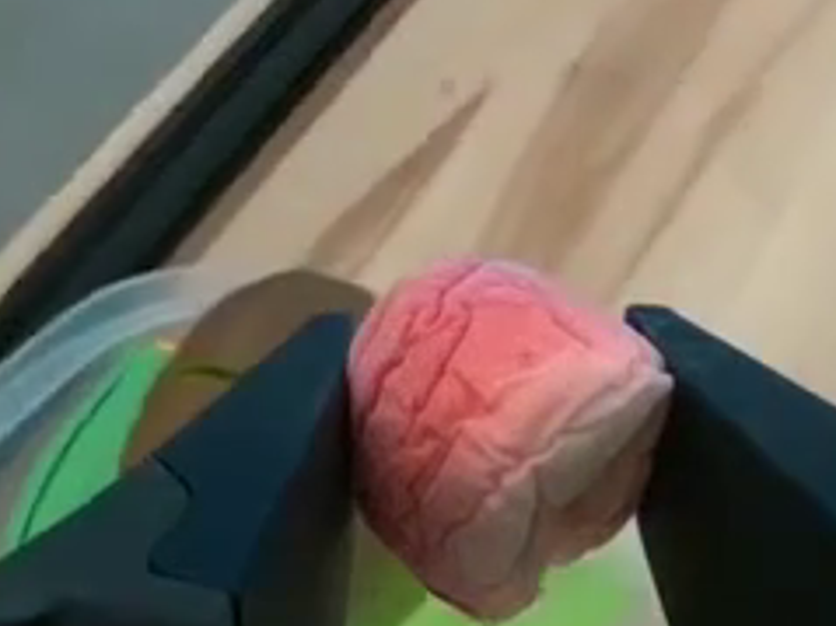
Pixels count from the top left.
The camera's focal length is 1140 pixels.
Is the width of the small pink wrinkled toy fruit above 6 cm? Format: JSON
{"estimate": false}
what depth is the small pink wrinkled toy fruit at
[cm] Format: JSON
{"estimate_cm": 8.5}
